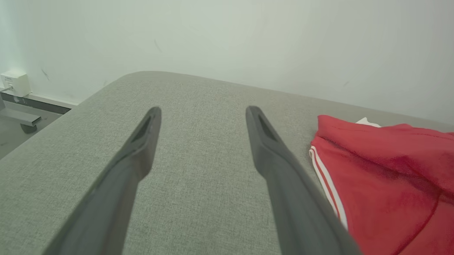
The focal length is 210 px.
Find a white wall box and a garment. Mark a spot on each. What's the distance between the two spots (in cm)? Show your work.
White wall box: pixel (14, 82), depth: about 81.7 cm
Garment: pixel (396, 176), depth: about 25.2 cm
Gap in the image plane: about 101.1 cm
Depth gap = 81.7 - 25.2 = 56.5 cm
Distance = sqrt(gap in the image plane^2 + depth gap^2) = sqrt(101.1^2 + 56.5^2) = 115.8 cm
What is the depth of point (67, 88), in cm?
82.1
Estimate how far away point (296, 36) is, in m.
0.581
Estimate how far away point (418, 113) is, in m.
0.599
